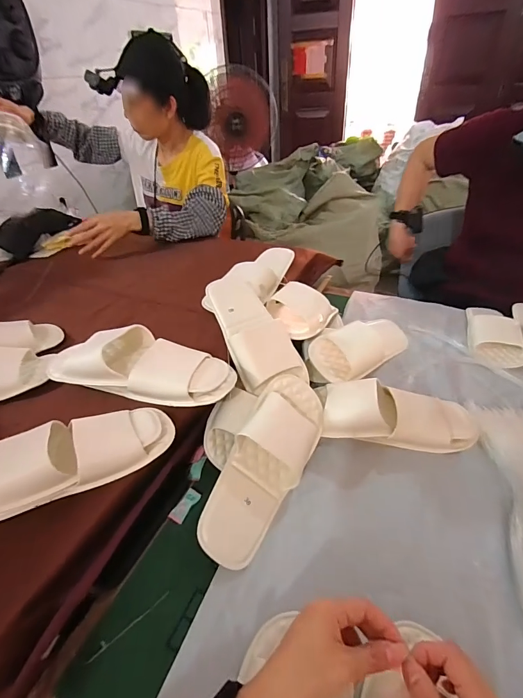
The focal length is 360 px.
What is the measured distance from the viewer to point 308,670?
28.3 centimetres

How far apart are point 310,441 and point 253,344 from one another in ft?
0.574

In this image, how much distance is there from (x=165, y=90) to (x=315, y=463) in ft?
3.648

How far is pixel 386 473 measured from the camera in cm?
53.6

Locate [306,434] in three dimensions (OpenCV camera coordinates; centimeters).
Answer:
(6.5, 12.5, 52.6)

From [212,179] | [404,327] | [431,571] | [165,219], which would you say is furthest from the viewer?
[212,179]

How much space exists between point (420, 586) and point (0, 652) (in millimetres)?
423

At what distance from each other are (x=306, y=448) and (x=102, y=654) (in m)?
0.325

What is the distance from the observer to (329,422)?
0.547 m

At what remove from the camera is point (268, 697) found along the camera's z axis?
27.0 centimetres

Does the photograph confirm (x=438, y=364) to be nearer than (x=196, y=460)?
No

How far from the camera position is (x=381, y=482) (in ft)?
1.719

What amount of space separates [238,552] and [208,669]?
0.109 meters

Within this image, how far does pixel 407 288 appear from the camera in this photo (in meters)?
1.273

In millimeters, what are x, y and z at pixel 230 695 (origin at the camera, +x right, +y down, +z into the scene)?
(-24, 265, 276)

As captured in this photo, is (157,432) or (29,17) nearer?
(157,432)

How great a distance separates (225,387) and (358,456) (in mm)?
235

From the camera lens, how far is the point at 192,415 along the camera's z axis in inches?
20.84

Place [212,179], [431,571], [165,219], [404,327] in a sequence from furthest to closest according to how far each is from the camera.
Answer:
[212,179] → [165,219] → [404,327] → [431,571]

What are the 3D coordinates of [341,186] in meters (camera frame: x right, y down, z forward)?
(0.354, -0.716, 1.583)

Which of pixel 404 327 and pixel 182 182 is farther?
pixel 182 182

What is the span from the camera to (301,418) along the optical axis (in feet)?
1.736

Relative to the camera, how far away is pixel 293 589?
0.418 m
